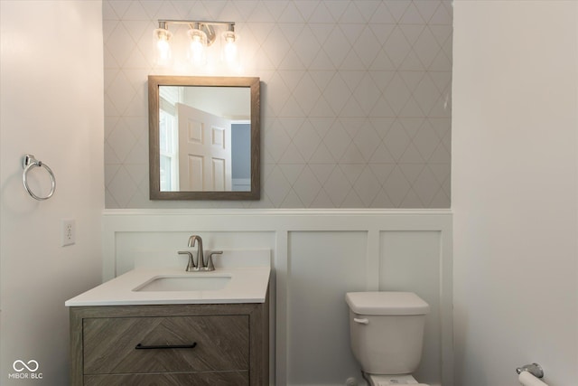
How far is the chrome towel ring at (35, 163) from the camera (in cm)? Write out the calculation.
Opposite edges: (33, 155), (33, 199)
True span: about 15.5 cm
Apparent span = 199 - 155 = 44 px
Focal length: about 320 px
Depth = focal length * true span / apparent span = 320 * 15.5 / 44 = 112.7 cm
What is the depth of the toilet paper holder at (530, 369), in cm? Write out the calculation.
Opposite edges: (515, 368), (543, 374)
True span: about 10.4 cm
Apparent span = sqrt((543 - 515)^2 + (374 - 368)^2) = 29 px
Depth = focal length * true span / apparent span = 320 * 10.4 / 29 = 114.8 cm
